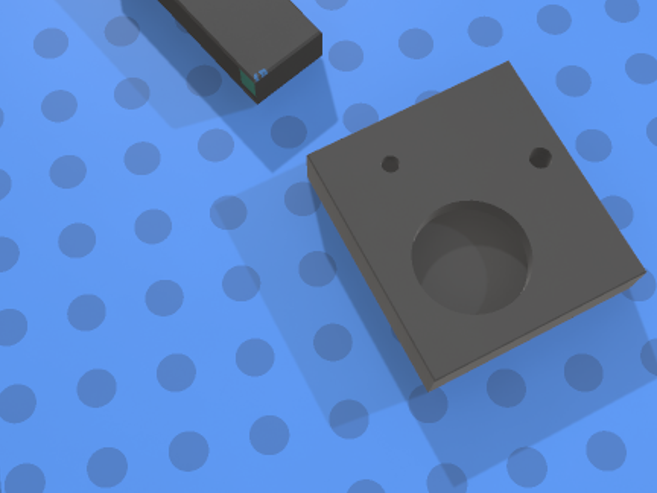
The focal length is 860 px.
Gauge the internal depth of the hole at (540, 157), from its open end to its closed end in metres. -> 0.007 meters.
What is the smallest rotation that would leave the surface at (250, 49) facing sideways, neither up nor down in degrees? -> 90°.
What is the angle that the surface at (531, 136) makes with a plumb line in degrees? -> 90°.
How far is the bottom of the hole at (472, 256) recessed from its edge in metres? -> 0.007 meters.
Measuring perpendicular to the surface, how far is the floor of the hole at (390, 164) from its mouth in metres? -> 0.003 meters.
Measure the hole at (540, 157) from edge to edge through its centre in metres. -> 0.007 meters.
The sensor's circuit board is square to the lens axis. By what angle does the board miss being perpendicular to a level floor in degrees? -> 69°.
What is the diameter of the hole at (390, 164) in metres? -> 0.006 meters.
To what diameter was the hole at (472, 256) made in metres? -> 0.038 meters.
